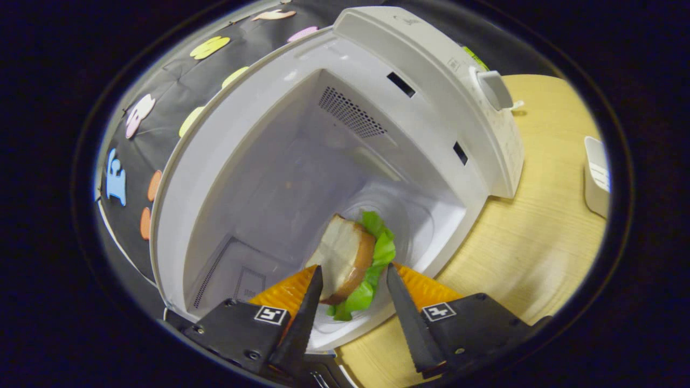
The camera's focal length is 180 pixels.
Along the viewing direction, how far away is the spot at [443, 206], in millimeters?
169 millimeters
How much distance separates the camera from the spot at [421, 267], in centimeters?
14.7 centimeters
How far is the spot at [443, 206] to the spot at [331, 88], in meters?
0.168 meters
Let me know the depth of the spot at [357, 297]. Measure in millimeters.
114 millimeters
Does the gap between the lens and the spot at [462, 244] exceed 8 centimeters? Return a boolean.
True
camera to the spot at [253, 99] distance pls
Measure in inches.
2.8 inches
